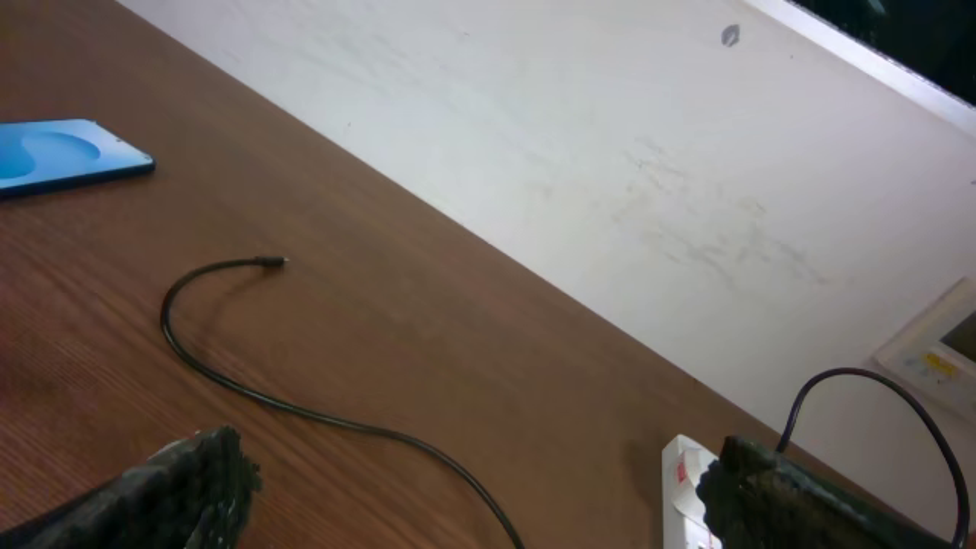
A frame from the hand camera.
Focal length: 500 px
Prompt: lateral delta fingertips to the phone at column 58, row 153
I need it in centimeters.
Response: left by 31.4 cm

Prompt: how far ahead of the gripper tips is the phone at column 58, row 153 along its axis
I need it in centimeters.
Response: 29.0 cm

